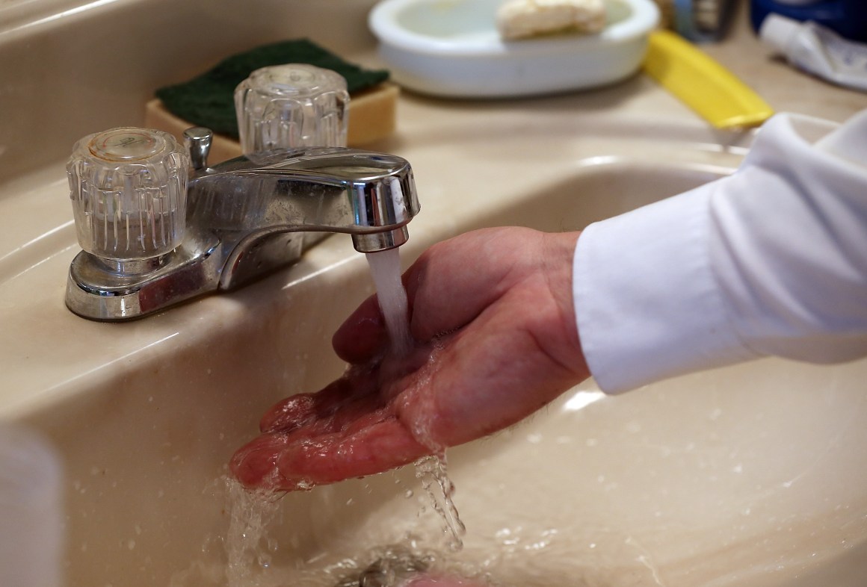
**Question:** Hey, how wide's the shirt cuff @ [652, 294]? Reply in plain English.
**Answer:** Around 8.0 centimeters, I'd say.

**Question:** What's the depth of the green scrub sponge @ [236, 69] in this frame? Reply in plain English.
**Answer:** Looks like 82.7 centimeters.

